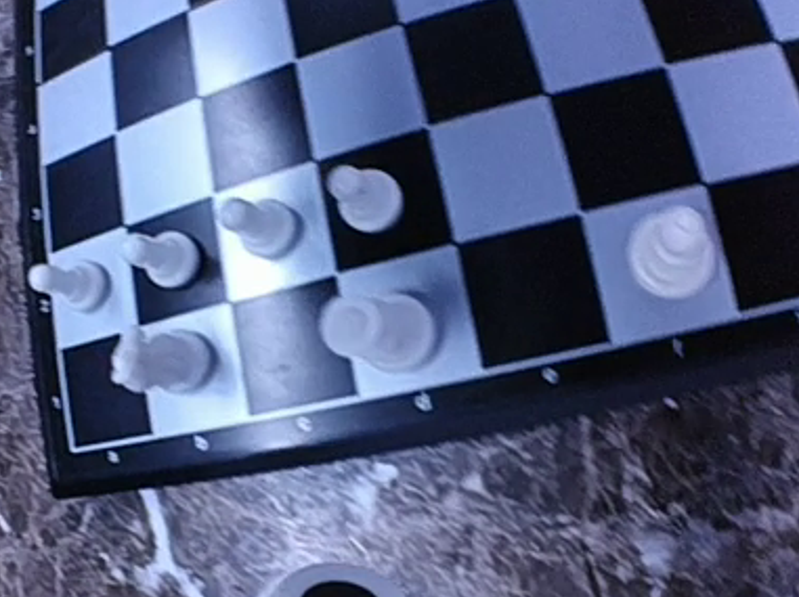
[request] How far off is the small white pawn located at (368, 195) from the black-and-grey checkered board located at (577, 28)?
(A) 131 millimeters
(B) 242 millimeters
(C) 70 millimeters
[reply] C
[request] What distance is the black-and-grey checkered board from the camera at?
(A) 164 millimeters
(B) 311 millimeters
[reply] A
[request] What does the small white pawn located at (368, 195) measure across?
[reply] 16 millimeters.
